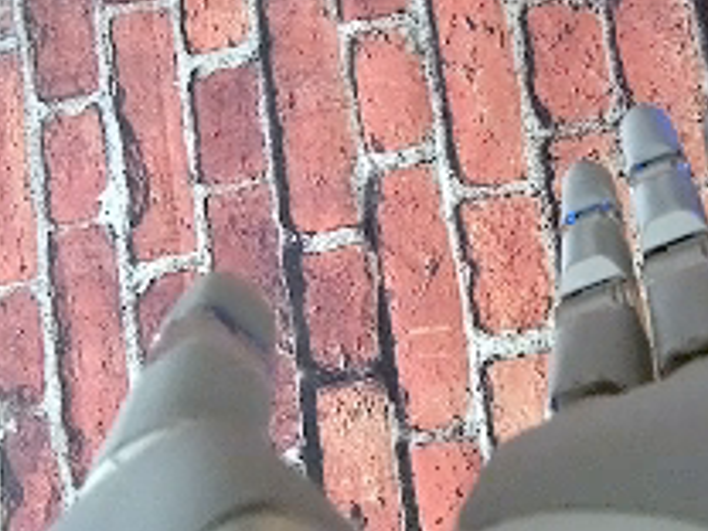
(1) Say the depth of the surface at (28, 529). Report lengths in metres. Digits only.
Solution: 0.724
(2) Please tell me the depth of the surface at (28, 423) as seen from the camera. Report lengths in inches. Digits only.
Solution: 28.4
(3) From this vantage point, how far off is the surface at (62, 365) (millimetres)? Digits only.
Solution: 708
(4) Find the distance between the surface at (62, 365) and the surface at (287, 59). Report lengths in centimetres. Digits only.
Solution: 29.1
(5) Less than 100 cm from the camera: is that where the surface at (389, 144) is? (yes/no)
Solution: Yes.
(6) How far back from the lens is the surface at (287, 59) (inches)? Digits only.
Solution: 24.4
